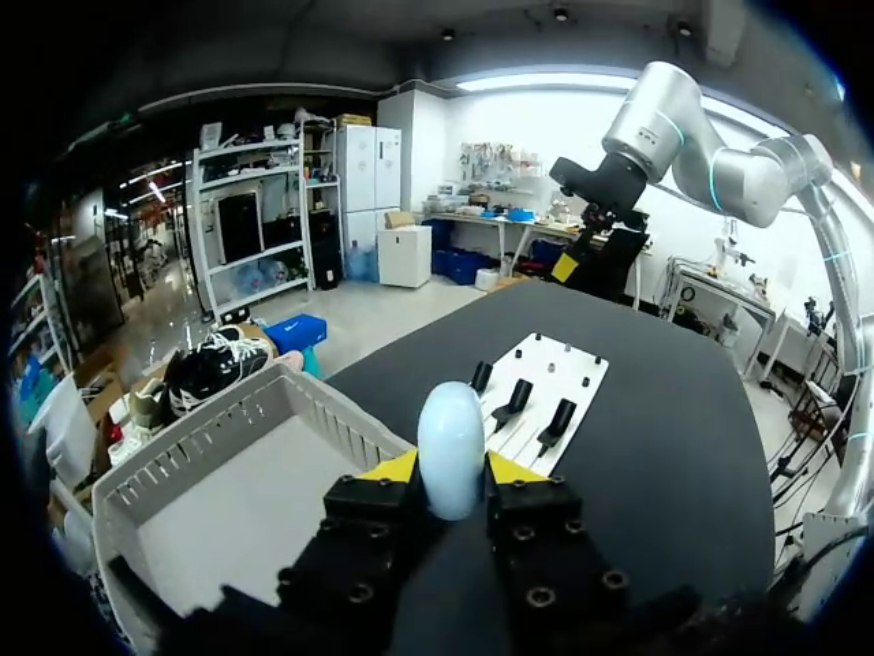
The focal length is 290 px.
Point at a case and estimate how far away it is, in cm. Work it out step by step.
Pixel: (451, 443)
Endpoints: (419, 453), (486, 449)
Size in the image = √((486 − 419)² + (453 − 449)²) = 67 px
Real size ≈ 2.3 cm
Distance = focal length × real size ÷ size in the image = 290 × 2.3 ÷ 67 = 10.0 cm
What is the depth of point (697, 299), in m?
2.111
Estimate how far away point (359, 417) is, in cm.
24.0
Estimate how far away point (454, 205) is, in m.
3.252
